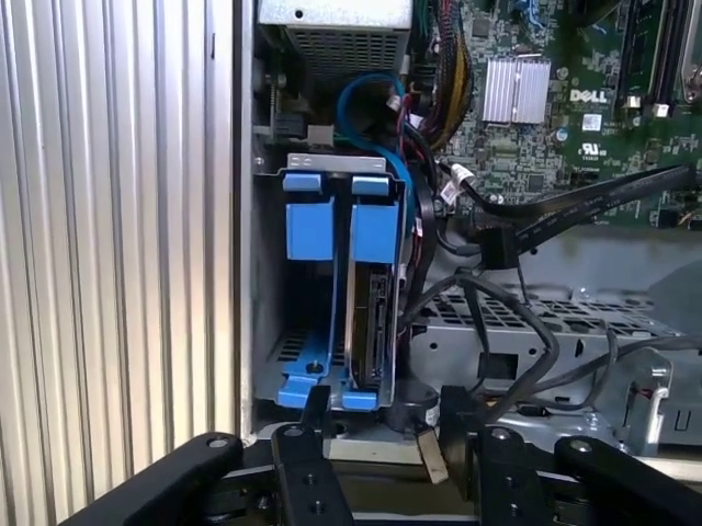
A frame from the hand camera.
Please tell me whether point (382, 94) or the disk located at (371, 328) is farther from the camera.
[A] point (382, 94) [B] the disk located at (371, 328)
Answer: [A] point (382, 94)
What's the length of the vector from the disk located at (371, 328) to point (403, 453)?
[A] 12.5 cm [B] 6.0 cm [C] 2.9 cm
Answer: [B] 6.0 cm
Could you check which is nearer to the camera, point (403, 453) or point (665, 54)?
[A] point (403, 453) [B] point (665, 54)
Answer: [A] point (403, 453)
How much distance separates the camera from point (399, 73)?
[A] 23.3 cm [B] 14.2 cm
Answer: [A] 23.3 cm
What's the z-distance of point (676, 338) from the camera?
[A] 100.1 cm [B] 212.0 cm [C] 47.2 cm [D] 22.3 cm
Answer: [D] 22.3 cm
Quick one: depth of point (276, 106)?
[A] 20.5 cm [B] 43.6 cm [C] 92.9 cm [D] 9.6 cm
Answer: [A] 20.5 cm
How far from the camera would you say point (338, 275) is?
[A] 167.3 cm [B] 45.2 cm [C] 86.9 cm [D] 23.5 cm
Answer: [D] 23.5 cm
